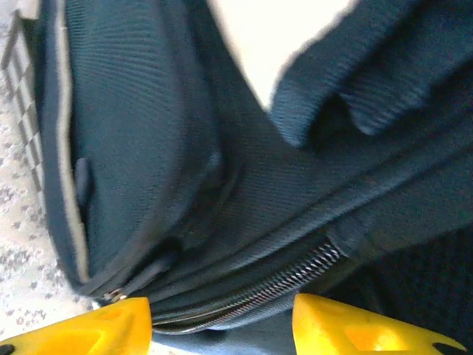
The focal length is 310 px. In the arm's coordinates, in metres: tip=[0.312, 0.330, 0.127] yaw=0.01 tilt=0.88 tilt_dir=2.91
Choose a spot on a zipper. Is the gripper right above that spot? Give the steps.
Zipper: pixel (199, 317)
Where the gripper would land: (238, 303)
Error right in the image ≈ -0.015 m
Error up in the image ≈ -0.012 m
Image right, in the arm's axes = (cos(yaw), sin(yaw)) = (cos(0.01), sin(0.01)) = (1.000, 0.010)
Image up, in the arm's axes = (-sin(yaw), cos(yaw)) = (-0.010, 1.000)
Move = error right × image right + error up × image up = -0.015 × (1.000, 0.010) + (-0.012) × (-0.010, 1.000) = (-0.015, -0.012) m
Goal = tip + move = (0.312, 0.330) + (-0.015, -0.012) = (0.297, 0.318) m
Length of the move = √((-0.015)² + (-0.012)²) = 0.019 m
Lined up (within 0.02 m)? 0.019 < 0.02, so yes
